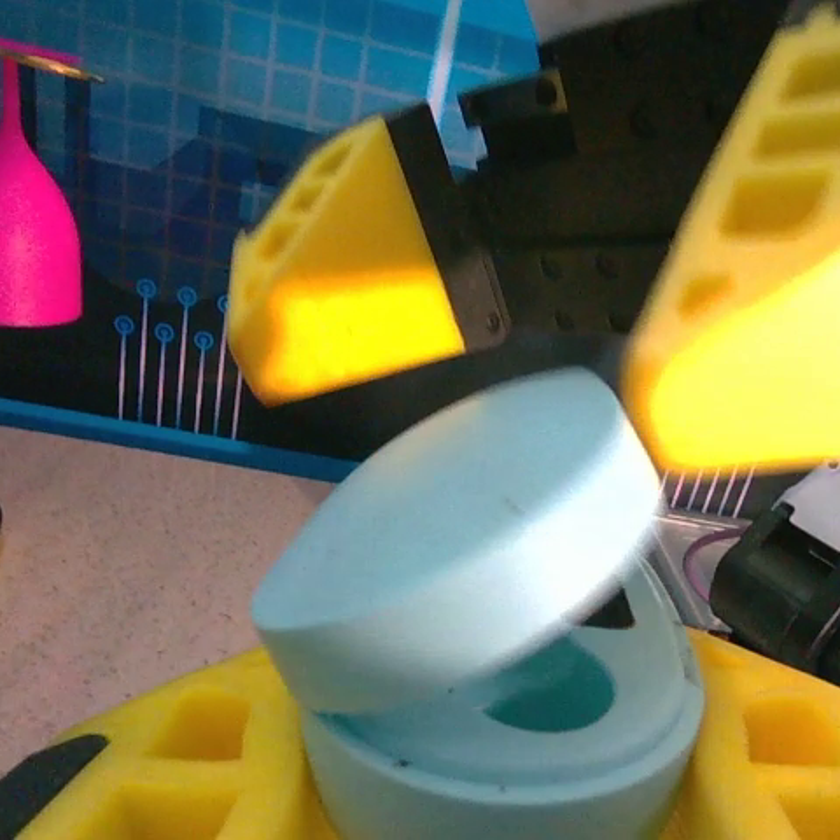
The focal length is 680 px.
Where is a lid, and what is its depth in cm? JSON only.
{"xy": [492, 524], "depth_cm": 5.8}
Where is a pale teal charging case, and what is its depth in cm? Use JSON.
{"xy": [476, 713], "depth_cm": 5.8}
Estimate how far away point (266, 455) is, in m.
0.666
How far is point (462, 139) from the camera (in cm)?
59.1
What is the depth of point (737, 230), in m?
0.080
